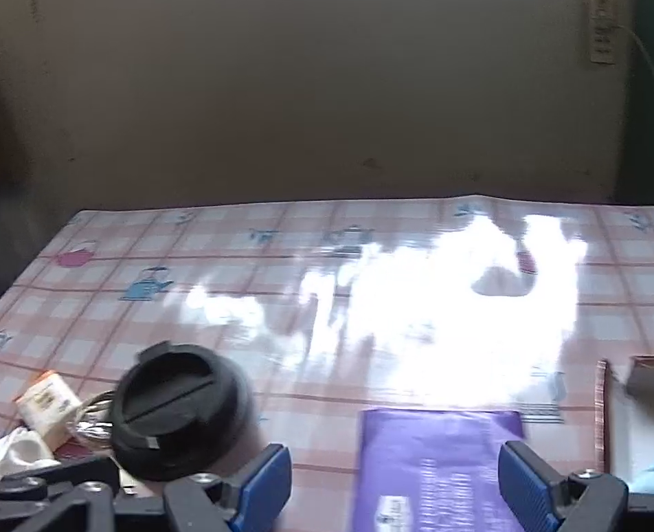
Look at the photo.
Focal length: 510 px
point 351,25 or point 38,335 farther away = Point 351,25
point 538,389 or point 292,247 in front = Point 538,389
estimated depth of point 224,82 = 110.6 centimetres
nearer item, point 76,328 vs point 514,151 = Point 76,328
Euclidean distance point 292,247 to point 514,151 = 77.9 centimetres
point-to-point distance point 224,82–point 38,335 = 77.6 centimetres
